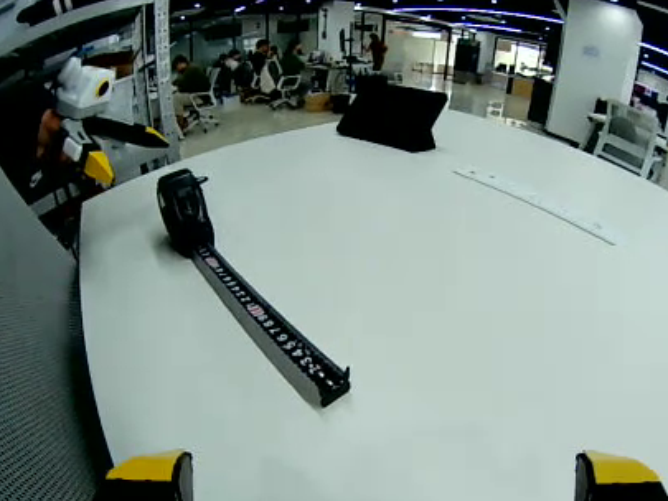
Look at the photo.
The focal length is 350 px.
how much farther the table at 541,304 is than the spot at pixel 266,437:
94 mm
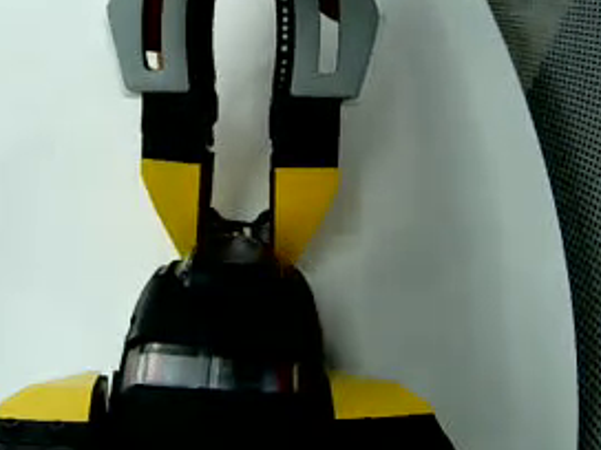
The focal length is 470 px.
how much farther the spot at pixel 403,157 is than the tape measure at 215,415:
128 mm
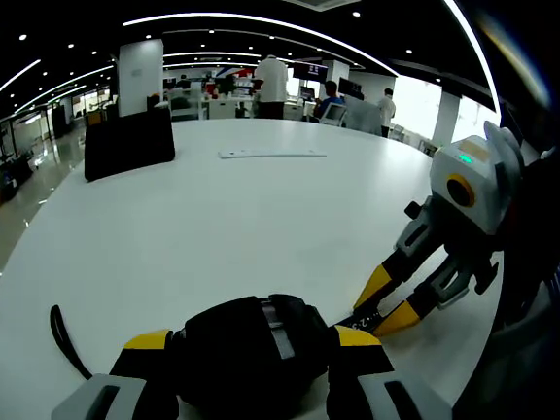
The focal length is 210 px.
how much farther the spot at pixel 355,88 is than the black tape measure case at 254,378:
3063 mm
